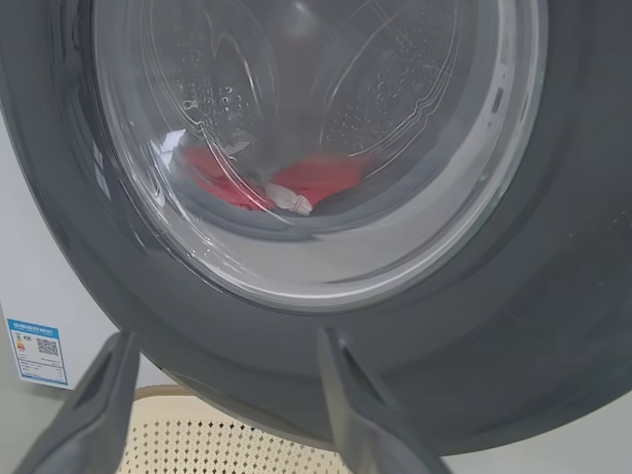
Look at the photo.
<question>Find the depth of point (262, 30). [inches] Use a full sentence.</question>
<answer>Along the camera's viewing axis, point (262, 30) is 14.6 in out.</answer>
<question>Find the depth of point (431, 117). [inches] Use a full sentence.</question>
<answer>Along the camera's viewing axis, point (431, 117) is 15.5 in out.</answer>
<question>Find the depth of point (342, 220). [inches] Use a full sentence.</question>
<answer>Along the camera's viewing axis, point (342, 220) is 16.7 in out.</answer>
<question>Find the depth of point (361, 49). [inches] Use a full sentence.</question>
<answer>Along the camera's viewing axis, point (361, 49) is 14.9 in out.</answer>
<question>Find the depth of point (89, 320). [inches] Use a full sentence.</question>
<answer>Along the camera's viewing axis, point (89, 320) is 17.3 in out.</answer>
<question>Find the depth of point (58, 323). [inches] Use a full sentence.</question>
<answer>Along the camera's viewing axis, point (58, 323) is 17.4 in out.</answer>
